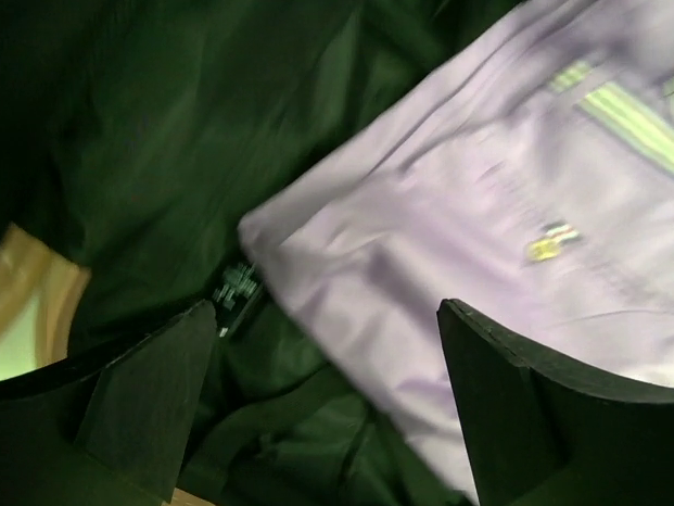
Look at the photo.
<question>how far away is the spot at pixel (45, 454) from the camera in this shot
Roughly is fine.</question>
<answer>3 inches.</answer>
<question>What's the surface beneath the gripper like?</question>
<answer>Rumpled dark and pale fabric</answer>
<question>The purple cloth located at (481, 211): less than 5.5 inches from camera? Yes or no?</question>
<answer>No.</answer>
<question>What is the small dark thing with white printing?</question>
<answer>A label or tag</answer>
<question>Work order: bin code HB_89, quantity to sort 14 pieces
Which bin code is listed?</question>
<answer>HB_89</answer>
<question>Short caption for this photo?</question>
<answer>Gripper above crumpled fabric items</answer>
